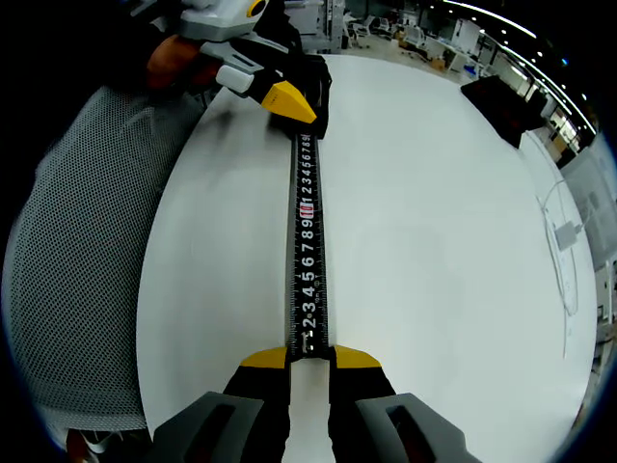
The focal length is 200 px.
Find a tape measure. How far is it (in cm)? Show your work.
Pixel: (307, 272)
Edges: (292, 247), (324, 247)
Size in pixels = 324 - 292 = 32 px
True size ~ 2.0 cm
Distance = focal length * true size / size in pixels = 200 * 2.0 / 32 = 12.5 cm
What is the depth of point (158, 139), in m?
0.193
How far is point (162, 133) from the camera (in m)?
0.197
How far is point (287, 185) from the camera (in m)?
0.178
